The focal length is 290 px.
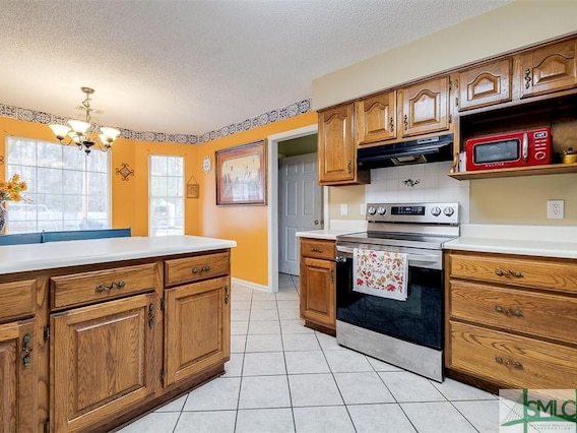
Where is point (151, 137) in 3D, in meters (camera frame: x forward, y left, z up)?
(4.77, 2.29, 1.31)

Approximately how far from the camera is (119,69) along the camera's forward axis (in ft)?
8.59

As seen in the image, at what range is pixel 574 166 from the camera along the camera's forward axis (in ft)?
5.50

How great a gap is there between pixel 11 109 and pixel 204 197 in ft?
8.88

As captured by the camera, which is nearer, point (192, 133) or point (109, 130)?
point (109, 130)

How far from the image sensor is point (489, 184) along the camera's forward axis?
217 centimetres

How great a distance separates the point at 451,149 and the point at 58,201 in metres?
4.72

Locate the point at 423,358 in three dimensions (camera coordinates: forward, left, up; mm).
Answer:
(1956, -888, -938)

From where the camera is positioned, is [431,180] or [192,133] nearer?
[431,180]

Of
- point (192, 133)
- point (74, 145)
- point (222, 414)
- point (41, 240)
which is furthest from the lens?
point (192, 133)

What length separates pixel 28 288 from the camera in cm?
113

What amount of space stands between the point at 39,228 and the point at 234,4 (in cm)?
385

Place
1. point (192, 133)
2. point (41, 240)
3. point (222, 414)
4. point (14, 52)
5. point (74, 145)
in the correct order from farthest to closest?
point (192, 133)
point (74, 145)
point (41, 240)
point (14, 52)
point (222, 414)

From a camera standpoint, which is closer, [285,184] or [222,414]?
[222,414]

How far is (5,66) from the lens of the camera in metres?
2.51

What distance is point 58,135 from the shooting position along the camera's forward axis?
2695mm

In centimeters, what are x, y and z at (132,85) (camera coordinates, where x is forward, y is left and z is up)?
(298, 163, 136)

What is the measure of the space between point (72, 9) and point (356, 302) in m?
2.82

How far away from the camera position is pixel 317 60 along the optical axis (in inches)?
100

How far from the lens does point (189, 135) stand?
198 inches

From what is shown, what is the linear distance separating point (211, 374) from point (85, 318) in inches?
36.3

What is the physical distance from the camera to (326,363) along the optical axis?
83.6 inches

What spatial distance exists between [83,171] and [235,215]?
89.9 inches
